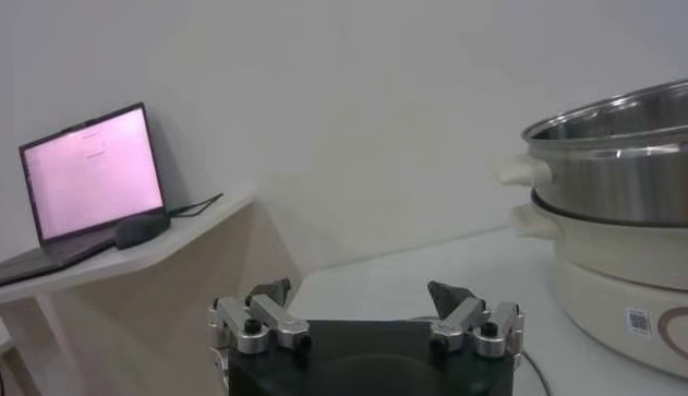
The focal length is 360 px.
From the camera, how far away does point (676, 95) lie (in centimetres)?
42.1

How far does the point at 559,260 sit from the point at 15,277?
0.76 metres

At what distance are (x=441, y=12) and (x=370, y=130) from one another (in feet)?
0.80

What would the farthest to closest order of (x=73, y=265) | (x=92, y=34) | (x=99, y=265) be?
(x=92, y=34) > (x=73, y=265) > (x=99, y=265)

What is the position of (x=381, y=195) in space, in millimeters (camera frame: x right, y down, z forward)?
(76, -4, 739)

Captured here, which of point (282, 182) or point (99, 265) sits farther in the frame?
point (282, 182)

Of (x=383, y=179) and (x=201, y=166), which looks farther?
(x=201, y=166)

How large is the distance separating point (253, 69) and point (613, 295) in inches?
26.89

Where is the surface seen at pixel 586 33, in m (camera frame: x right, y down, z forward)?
(0.416, -0.283, 0.607)

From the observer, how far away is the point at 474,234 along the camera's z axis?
723 mm

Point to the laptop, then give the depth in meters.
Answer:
[89, 177], 0.795 meters

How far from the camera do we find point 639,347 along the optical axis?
32.0 centimetres

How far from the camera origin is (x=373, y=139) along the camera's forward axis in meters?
0.71

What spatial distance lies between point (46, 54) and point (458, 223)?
96.9cm

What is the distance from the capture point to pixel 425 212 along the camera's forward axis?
731mm

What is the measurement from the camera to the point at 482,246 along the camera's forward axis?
0.66 metres

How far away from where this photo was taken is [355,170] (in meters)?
0.74

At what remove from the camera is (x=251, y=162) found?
2.529ft
